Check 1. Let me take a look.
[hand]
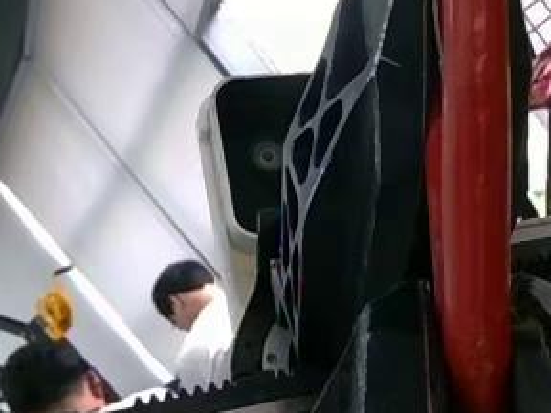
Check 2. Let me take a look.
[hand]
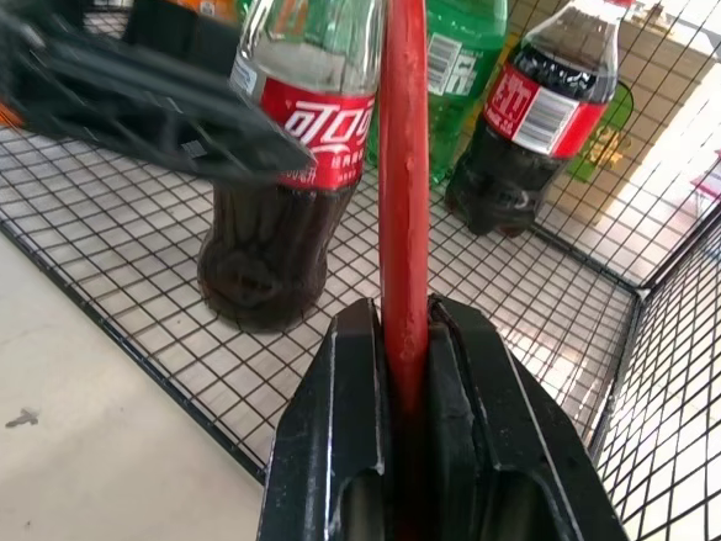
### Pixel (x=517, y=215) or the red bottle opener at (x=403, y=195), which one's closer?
The red bottle opener at (x=403, y=195) is closer to the camera.

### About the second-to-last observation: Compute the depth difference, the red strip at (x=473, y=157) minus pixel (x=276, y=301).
Roughly -71 mm.

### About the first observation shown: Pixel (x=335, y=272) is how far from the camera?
Close to 104 mm.

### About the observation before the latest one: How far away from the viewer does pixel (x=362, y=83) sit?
Somewhere near 93 mm.

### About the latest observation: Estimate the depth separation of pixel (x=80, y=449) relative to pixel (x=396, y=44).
Around 84 mm deeper.

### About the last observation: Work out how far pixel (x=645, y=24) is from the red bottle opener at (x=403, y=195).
The distance is about 343 mm.

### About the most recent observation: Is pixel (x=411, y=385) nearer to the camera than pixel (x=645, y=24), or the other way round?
Pixel (x=411, y=385) is closer to the camera.

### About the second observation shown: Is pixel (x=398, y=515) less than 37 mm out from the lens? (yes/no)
No.

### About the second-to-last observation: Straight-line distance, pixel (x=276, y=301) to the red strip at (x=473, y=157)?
roughly 76 mm

